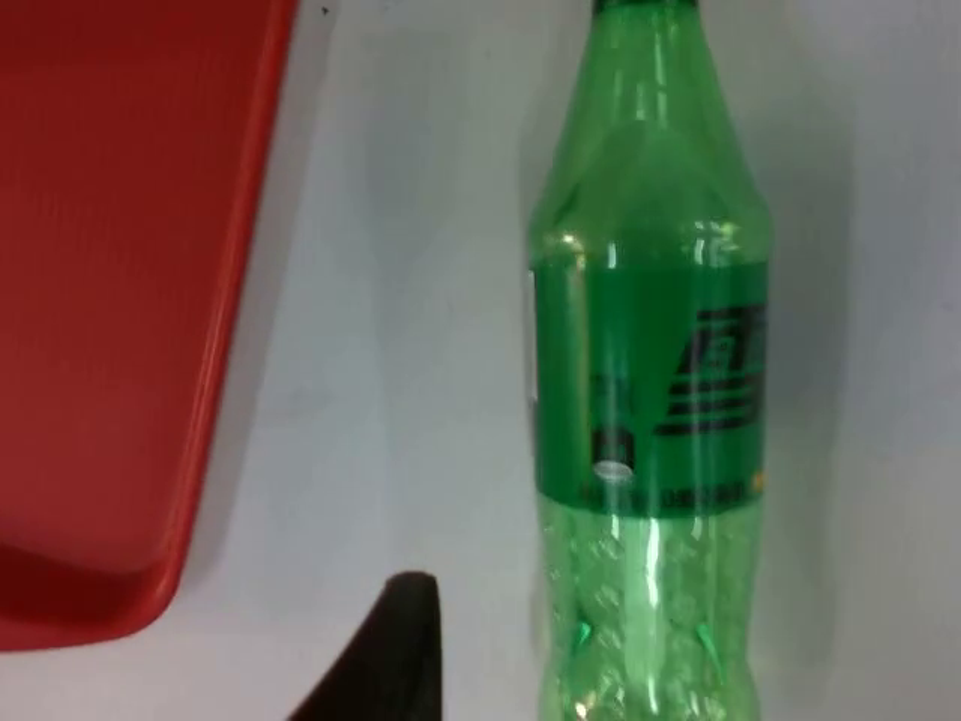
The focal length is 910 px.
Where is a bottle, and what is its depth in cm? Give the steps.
Location: (652, 226)
Opposite edges: (538, 360), (763, 360)
Size in the image = 763 - 538 = 225 px
Physical size ≈ 5.6 cm
Depth = focal length * physical size / size in the image = 910 * 5.6 / 225 = 22.6 cm
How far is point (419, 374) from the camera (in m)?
0.286
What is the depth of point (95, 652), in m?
0.317
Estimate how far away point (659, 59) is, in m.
0.226
